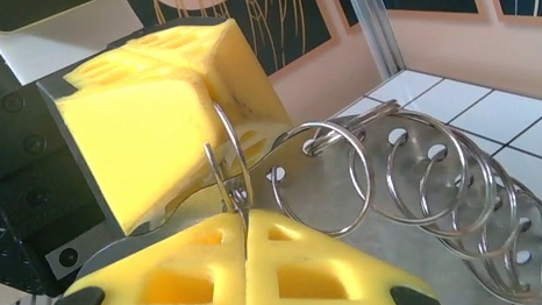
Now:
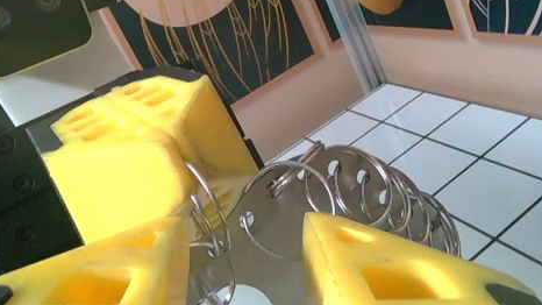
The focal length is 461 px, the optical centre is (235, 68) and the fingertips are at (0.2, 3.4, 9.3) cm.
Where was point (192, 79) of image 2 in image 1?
[217, 23]
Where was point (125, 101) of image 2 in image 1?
[143, 49]
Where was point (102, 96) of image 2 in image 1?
[117, 48]
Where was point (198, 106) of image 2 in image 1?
[227, 44]
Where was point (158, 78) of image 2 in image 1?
[178, 28]
